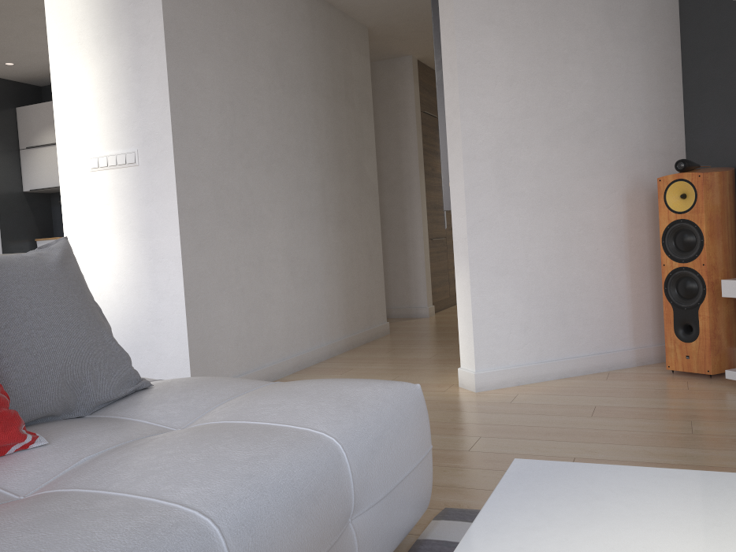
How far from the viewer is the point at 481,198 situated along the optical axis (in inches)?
136

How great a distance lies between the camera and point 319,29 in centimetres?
484

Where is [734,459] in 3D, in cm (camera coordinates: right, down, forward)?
(119, 60, 228)

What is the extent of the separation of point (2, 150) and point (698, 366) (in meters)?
6.06

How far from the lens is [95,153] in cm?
355

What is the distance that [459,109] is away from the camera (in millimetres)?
3410

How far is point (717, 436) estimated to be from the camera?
252cm

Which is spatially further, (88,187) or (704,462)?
(88,187)

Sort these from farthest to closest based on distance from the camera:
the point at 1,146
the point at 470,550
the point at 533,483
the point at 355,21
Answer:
the point at 1,146 > the point at 355,21 > the point at 533,483 > the point at 470,550

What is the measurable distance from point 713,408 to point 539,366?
89 centimetres

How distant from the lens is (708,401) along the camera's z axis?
3.01 m

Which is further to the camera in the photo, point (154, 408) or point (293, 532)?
point (154, 408)

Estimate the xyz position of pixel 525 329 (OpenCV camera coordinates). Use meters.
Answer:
(0.80, 0.27, 3.57)

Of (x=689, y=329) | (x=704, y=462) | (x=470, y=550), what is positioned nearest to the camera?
(x=470, y=550)

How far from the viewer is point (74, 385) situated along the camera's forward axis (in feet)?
5.33

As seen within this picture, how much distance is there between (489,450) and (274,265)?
6.67 feet

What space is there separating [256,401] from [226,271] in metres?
2.18

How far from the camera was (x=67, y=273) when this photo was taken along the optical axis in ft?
5.72

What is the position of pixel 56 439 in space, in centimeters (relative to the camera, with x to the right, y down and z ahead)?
(-62, 33, 141)

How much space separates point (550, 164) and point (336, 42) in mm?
2192

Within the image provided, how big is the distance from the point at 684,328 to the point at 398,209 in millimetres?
3619

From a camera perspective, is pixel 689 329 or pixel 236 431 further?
pixel 689 329

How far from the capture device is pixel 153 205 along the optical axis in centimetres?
343
